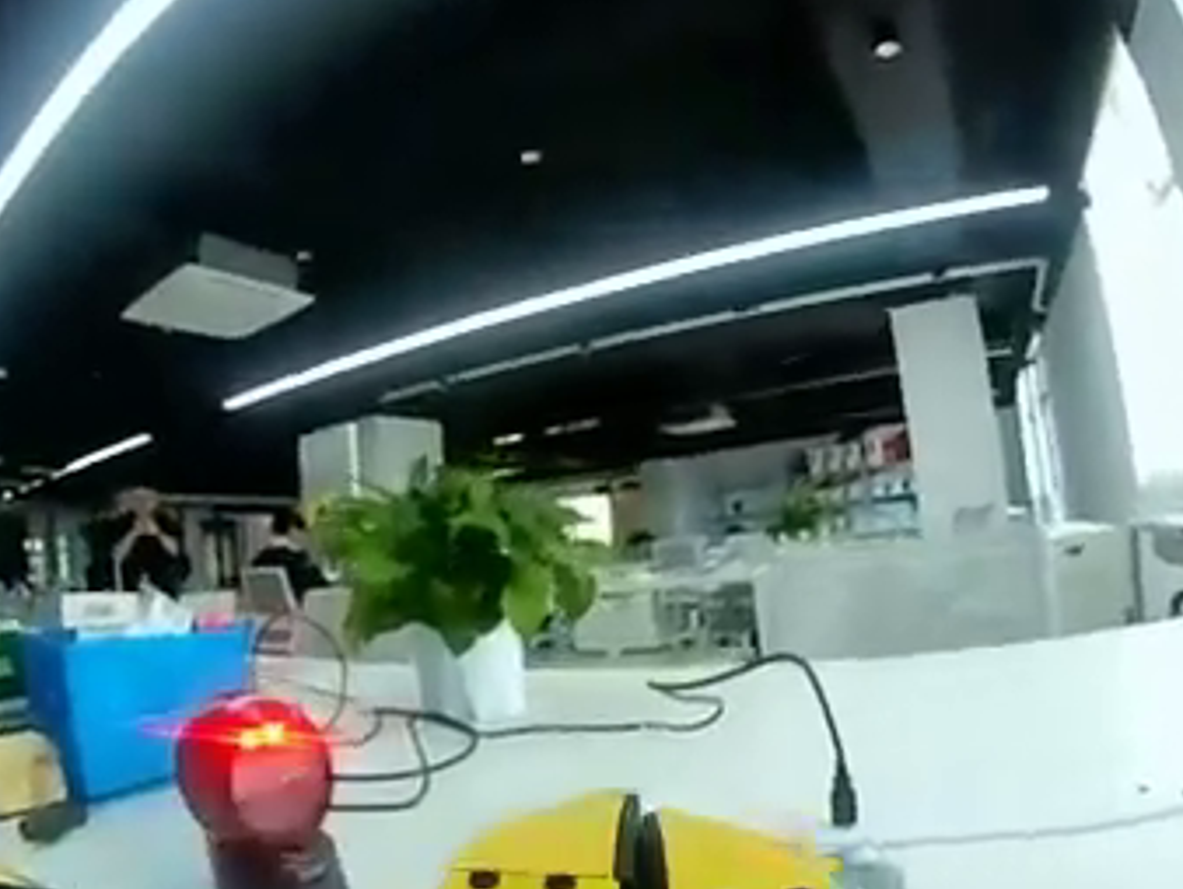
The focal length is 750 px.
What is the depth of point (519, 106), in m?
2.79
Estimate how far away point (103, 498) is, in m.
5.14
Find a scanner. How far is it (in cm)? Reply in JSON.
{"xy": [253, 778], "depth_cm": 31.5}
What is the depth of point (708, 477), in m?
5.65
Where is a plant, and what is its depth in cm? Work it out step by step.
Pixel: (439, 568)
Opposite edges: (455, 467), (455, 652)
Size in pixels = 652 − 467 = 185 px
Actual size ≈ 21.8 cm
Depth = focal length × actual size ÷ size in pixels = 750 × 21.8 ÷ 185 = 88.4 cm
